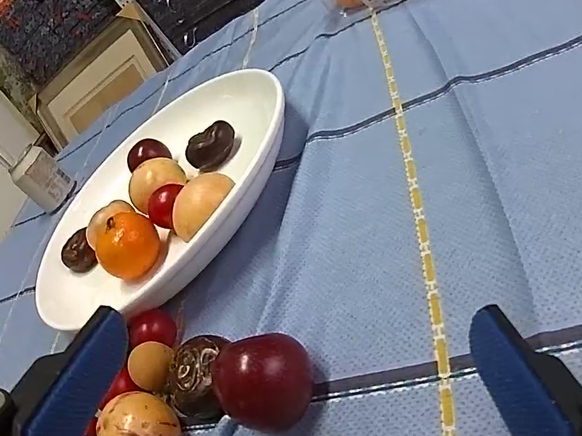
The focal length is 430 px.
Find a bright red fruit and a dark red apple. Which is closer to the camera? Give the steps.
Bright red fruit: at (160, 206), depth ≈ 27.8 cm
Dark red apple: at (262, 374), depth ≈ 14.8 cm
Compare the depths: 14.8 < 27.8
Closer: dark red apple
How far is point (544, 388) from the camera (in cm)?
7.1
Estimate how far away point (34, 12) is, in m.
1.381
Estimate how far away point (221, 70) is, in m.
0.518
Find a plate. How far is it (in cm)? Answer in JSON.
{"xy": [242, 97], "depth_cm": 35.9}
